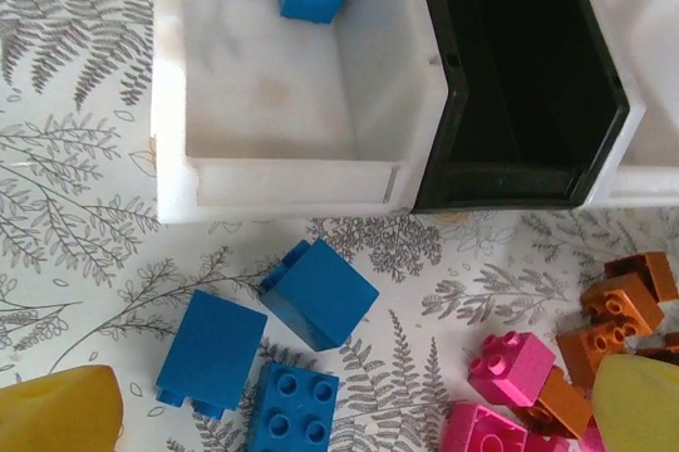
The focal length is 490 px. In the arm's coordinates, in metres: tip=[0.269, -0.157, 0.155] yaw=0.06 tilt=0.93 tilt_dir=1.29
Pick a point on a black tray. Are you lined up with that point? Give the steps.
Black tray: pixel (493, 112)
Going straight down, the gripper lands at: (240, 401)
Offset right in the picture ~ 0.163 m
Offset up in the picture ~ 0.184 m
Picture right, in the arm's axes = (cos(yaw), sin(yaw)) = (cos(0.06), sin(0.06)) = (0.998, 0.060)
Picture up, in the arm's axes = (-sin(yaw), cos(yaw)) = (-0.060, 0.998)
Move = offset right * picture right + offset up * picture up = 0.163 * (0.998, 0.060) + 0.184 * (-0.060, 0.998) = (0.152, 0.193) m
Target = tip + move = (0.269, -0.157) + (0.152, 0.193) = (0.421, 0.036) m
Length of the move = sqrt(0.152**2 + 0.193**2) = 0.246 m
Lined up (within 0.02 m)? 0.246 >= 0.02, so no
